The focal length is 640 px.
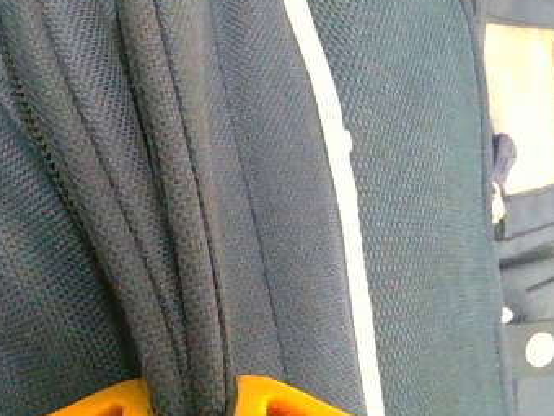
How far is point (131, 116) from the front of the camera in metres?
0.085

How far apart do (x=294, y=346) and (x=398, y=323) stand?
1.39 inches

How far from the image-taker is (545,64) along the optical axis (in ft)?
0.927

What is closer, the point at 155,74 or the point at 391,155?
the point at 155,74

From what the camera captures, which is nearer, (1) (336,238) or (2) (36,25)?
(2) (36,25)

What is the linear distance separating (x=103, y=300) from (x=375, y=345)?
65mm

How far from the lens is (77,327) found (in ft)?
0.308

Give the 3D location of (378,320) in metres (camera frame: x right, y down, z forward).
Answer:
(0.021, 0.024, 0.139)

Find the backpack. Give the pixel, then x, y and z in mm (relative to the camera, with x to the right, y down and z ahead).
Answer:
(378, 119), at (22, -19, 142)

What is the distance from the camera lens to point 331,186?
12.7cm

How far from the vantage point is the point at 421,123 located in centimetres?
15.6

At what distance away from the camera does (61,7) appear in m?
0.085

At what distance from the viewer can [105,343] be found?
3.75 inches

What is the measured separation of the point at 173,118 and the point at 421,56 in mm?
91

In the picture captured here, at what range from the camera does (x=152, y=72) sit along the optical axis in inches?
3.30

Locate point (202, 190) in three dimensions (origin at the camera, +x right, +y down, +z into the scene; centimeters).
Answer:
(-1.0, -0.2, 8.5)

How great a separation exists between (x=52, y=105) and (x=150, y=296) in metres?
0.028
